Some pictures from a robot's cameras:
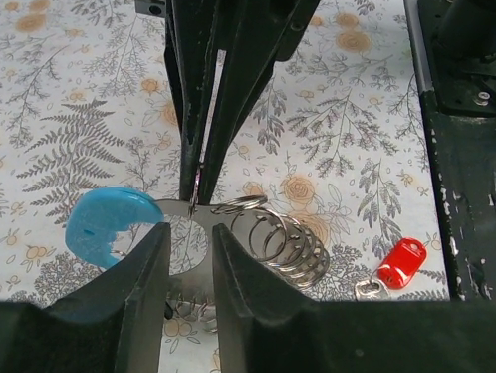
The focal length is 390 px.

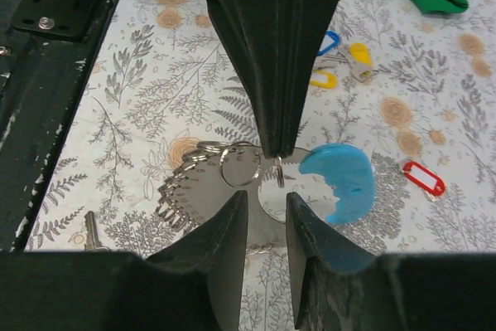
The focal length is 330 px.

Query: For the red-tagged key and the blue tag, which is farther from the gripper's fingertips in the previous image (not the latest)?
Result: the red-tagged key
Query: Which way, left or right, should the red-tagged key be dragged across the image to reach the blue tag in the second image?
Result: left
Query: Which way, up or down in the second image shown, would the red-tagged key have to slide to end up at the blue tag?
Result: up
